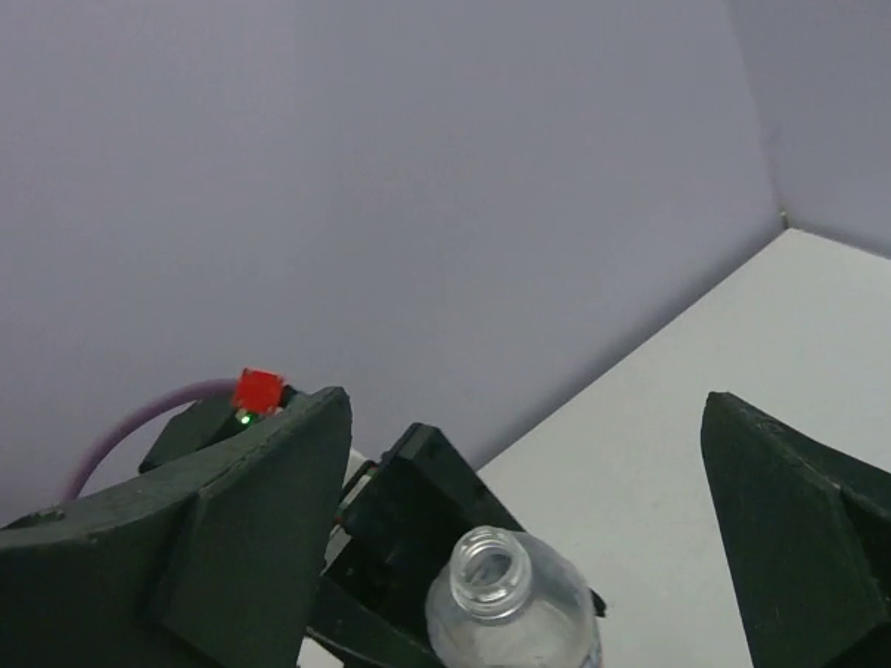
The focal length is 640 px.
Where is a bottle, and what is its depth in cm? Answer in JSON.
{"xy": [509, 609], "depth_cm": 24.3}
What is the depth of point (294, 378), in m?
0.718
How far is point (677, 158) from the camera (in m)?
0.851
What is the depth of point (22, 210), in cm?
54.5
